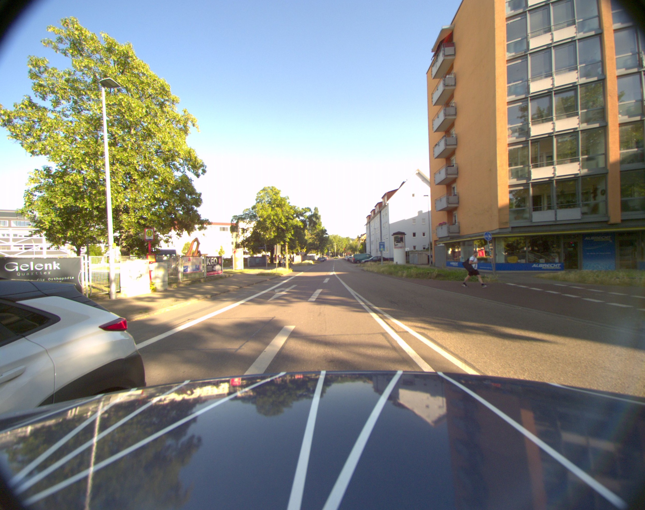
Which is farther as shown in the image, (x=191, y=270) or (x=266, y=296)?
(x=191, y=270)

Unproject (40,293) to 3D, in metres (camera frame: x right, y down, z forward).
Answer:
(-9.14, 1.17, 7.32)

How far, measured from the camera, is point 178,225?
15.3 meters

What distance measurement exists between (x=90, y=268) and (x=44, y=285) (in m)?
1.37

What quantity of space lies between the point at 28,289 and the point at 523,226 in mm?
23729

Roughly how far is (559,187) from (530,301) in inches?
498

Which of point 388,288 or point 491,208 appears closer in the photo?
point 388,288

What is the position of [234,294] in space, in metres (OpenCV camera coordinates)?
(-4.46, 1.86, 11.35)

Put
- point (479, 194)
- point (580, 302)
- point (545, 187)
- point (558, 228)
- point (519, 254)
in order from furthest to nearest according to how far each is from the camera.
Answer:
point (519, 254), point (479, 194), point (545, 187), point (558, 228), point (580, 302)

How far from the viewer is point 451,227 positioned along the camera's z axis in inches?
833

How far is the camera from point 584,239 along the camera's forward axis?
48.1ft

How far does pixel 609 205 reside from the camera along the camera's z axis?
1316cm

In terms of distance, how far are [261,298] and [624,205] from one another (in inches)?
827

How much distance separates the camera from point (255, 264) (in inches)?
1496

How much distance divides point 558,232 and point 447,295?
1059 centimetres

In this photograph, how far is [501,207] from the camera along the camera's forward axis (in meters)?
15.2

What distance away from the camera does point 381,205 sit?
5854cm

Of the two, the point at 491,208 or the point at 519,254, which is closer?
the point at 491,208

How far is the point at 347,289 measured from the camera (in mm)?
11302

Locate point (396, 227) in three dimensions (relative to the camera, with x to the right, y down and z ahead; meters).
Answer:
(15.12, -6.28, 47.16)

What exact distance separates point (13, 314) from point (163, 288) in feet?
39.5

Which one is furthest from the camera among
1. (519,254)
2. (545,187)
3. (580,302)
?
(519,254)

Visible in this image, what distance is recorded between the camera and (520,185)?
14822mm
